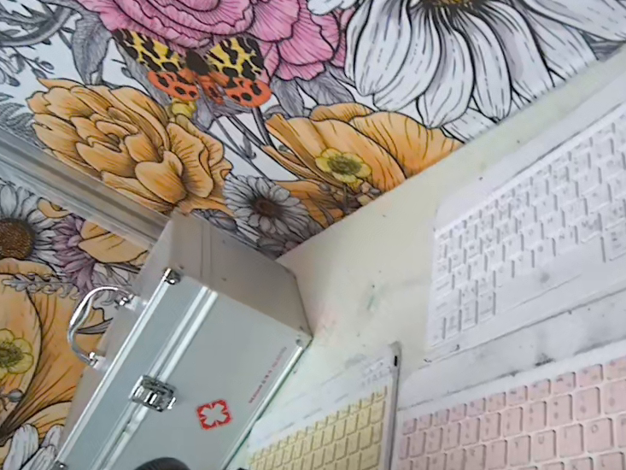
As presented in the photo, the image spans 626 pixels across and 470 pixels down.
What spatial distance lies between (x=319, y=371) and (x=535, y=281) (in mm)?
274

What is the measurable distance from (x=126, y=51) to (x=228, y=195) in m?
0.216

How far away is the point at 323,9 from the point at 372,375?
11.17 inches

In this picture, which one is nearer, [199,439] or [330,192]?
[199,439]

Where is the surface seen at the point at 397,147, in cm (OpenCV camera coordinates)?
(9.1, -8.2, 59.1)

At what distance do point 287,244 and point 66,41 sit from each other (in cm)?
35.2

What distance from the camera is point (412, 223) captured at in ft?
1.761

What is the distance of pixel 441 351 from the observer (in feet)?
1.332

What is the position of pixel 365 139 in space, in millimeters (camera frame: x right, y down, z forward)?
(58, -89, 598)

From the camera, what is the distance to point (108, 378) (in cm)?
58.8

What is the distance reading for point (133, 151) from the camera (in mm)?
768

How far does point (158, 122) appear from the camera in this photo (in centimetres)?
69.8

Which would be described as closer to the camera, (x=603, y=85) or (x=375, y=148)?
(x=603, y=85)

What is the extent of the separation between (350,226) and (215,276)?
0.159 m

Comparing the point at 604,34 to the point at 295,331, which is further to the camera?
the point at 295,331

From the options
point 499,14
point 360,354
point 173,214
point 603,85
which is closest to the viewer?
point 603,85

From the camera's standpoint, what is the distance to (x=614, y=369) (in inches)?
10.72

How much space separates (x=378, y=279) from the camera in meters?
0.547

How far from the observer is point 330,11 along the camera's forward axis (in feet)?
1.596

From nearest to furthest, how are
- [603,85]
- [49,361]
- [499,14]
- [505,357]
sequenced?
1. [505,357]
2. [603,85]
3. [499,14]
4. [49,361]

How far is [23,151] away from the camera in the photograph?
83.0 cm

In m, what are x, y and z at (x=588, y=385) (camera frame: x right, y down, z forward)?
(0.147, 0.075, 0.282)

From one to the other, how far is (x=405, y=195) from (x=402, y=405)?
0.225 meters
